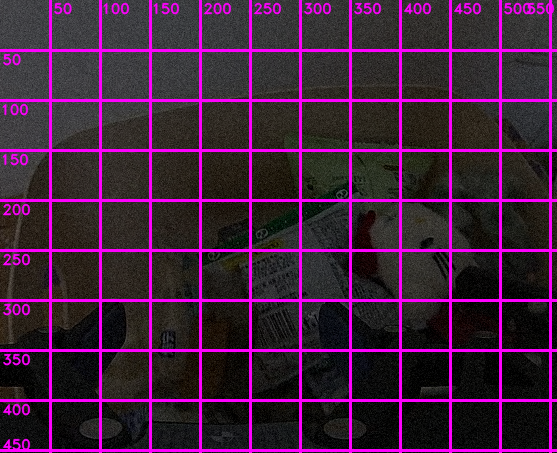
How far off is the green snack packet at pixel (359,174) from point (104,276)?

7.3 in

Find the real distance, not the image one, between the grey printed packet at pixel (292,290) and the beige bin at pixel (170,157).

4.4 in

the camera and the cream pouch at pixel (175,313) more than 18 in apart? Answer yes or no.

no

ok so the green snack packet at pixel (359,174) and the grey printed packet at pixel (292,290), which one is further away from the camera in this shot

the green snack packet

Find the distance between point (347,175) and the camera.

10.1 in

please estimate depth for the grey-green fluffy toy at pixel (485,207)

8.8 in

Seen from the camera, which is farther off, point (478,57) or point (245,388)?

point (478,57)

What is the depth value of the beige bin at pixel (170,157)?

9.6 in

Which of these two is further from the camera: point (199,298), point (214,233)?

point (214,233)

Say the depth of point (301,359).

8.2 in

